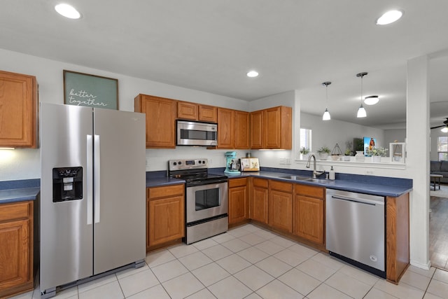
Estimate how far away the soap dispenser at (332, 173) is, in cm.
321.3
